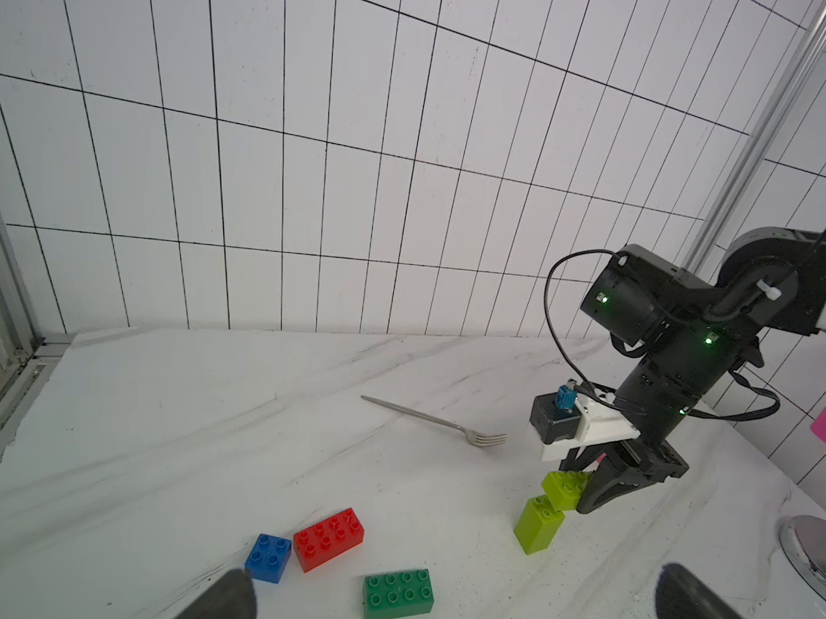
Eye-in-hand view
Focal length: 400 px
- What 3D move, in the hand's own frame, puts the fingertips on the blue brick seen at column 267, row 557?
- Left: 16.2 centimeters, down: 23.3 centimeters, forward: 18.7 centimeters
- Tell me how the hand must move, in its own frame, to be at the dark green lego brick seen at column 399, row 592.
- Left: 4.3 centimeters, down: 26.7 centimeters, forward: 17.8 centimeters
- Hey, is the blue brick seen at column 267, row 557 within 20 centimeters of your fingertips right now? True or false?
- False
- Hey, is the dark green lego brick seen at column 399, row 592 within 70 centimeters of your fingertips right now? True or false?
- True
